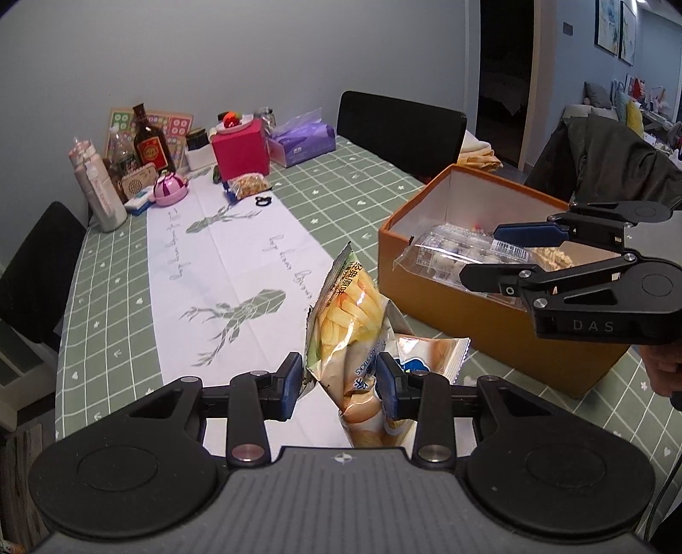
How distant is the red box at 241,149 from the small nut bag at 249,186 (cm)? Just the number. 10.4
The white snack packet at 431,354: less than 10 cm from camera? Nope
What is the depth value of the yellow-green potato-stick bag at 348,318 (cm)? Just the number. 14.8
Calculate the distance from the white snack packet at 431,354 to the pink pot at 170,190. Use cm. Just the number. 71.3
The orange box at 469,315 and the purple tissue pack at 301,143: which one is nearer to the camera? orange box
